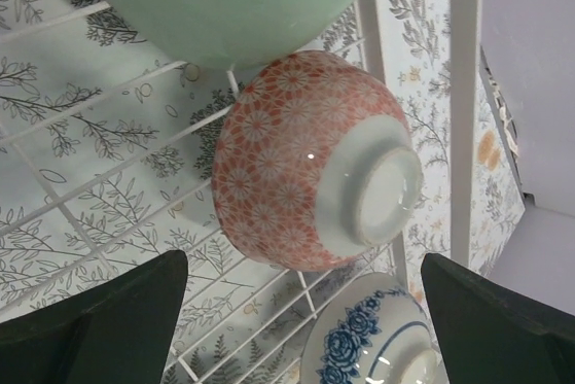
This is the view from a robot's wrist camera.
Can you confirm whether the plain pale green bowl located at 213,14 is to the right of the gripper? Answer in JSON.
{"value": false}
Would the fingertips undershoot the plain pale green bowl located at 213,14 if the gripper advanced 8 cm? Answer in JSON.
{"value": false}
